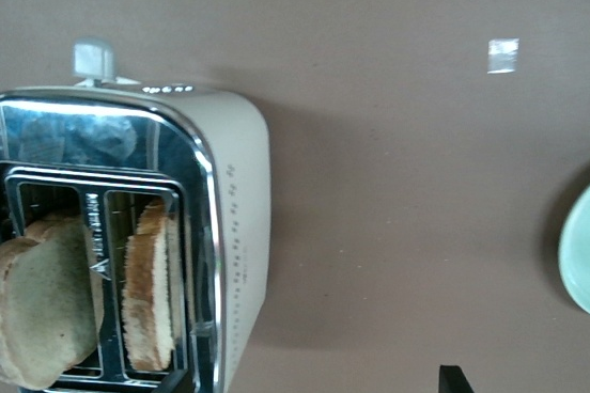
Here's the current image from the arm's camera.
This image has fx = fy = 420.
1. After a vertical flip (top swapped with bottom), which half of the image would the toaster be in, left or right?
left
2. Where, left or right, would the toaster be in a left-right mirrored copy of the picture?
right
